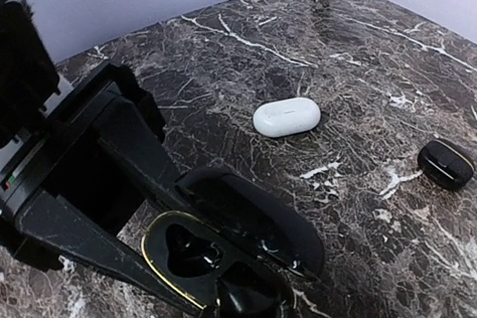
Prompt: Taking the camera as the origin, where is the black earbud? Express it as x, y, z in meters along x right, y up, z backward.
Response: (0.002, -0.043, -0.095)

